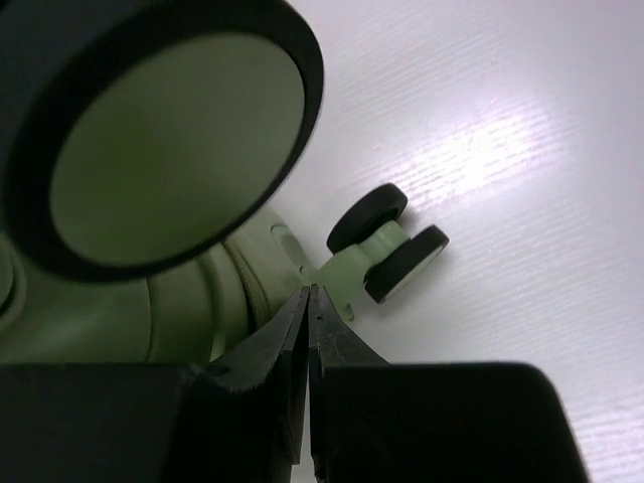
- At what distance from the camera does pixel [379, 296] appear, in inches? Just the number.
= 9.0
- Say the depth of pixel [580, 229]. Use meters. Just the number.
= 0.227
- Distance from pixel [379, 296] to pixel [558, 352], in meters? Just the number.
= 0.106
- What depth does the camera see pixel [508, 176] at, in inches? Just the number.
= 9.5
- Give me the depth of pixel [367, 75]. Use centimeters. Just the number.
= 27.9
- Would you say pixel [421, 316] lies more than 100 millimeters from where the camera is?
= Yes
